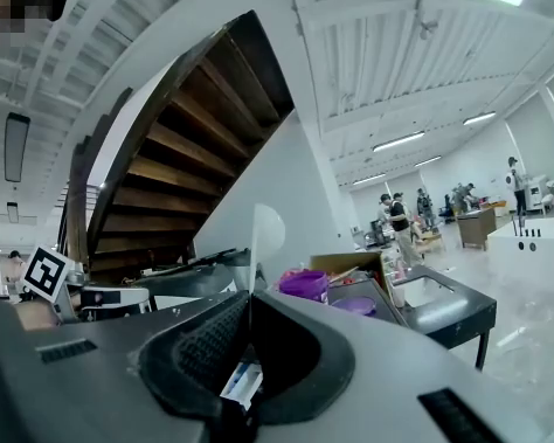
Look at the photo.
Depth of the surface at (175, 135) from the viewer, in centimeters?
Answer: roughly 108.6 centimeters
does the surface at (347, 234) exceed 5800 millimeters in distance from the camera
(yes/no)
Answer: no
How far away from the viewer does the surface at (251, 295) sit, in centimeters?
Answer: roughly 10.7 centimeters
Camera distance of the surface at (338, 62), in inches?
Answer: roughly 53.1 inches
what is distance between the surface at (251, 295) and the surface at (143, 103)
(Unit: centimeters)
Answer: roughly 136.1 centimeters
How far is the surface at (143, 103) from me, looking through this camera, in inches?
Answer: roughly 31.4 inches
